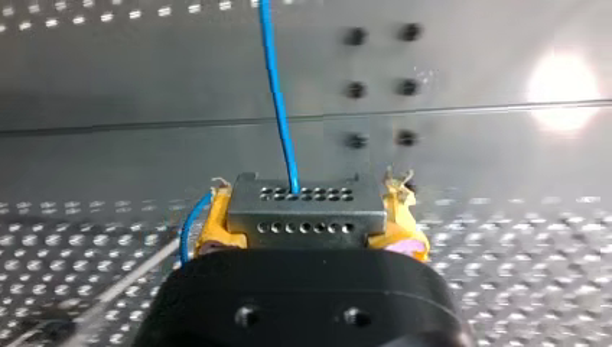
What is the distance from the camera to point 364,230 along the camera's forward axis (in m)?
0.120

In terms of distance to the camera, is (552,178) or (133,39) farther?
(133,39)

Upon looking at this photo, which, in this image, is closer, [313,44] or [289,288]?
[289,288]

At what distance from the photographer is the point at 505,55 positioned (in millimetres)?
262

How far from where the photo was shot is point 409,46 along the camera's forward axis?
271 mm

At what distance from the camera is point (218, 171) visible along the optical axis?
31.2 centimetres

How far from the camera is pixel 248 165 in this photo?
1.006 feet

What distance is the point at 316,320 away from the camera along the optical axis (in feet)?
0.240

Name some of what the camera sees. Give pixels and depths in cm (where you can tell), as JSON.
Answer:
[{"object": "grey connector", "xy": [303, 207], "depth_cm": 12.1}, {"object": "blue cable", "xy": [279, 93]}]

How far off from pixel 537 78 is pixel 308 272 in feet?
0.786

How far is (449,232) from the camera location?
29.3 cm

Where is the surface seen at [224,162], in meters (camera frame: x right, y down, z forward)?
(-0.060, -0.016, 0.310)

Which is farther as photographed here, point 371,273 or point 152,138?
point 152,138

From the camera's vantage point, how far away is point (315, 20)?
277 mm

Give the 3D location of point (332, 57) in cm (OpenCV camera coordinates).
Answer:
(1.6, -8.3, 28.0)

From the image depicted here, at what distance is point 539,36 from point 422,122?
8.1 cm

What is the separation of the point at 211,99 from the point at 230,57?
31mm

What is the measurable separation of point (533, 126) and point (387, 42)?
0.104 m
